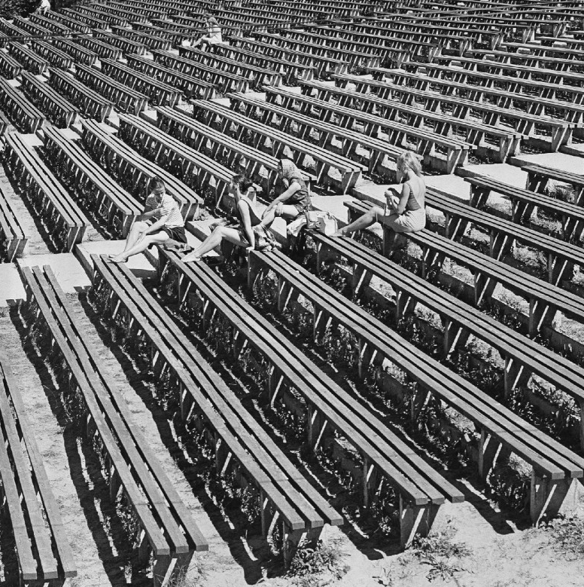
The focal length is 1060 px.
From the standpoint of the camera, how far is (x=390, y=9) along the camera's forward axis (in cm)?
3050

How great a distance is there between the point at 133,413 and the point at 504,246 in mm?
4396

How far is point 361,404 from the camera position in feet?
25.5

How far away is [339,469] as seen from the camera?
6925 mm

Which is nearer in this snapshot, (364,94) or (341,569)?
(341,569)

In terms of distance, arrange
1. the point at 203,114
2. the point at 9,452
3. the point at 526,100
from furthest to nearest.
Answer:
the point at 203,114 > the point at 526,100 > the point at 9,452

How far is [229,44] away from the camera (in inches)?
1122

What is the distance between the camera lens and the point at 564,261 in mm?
9659

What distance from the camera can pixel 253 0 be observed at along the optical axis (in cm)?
3685

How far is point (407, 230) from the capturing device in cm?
1036

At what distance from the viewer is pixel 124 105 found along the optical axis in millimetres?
21327

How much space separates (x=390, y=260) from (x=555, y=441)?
426 centimetres

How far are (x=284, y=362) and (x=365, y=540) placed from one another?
1.97 metres

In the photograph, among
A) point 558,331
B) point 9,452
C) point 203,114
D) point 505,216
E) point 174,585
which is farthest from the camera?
point 203,114

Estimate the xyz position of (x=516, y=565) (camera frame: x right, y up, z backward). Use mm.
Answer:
(1235, -1495, -5737)

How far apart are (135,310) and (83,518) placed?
9.29ft

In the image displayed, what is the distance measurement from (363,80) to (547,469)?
50.1 feet

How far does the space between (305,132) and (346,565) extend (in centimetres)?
1194

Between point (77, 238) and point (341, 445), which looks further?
point (77, 238)

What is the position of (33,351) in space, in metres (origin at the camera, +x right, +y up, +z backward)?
(-2.25, -0.50, -9.24)

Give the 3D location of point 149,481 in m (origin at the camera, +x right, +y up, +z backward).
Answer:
(-0.84, -1.11, -6.26)

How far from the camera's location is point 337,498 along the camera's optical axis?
660 cm
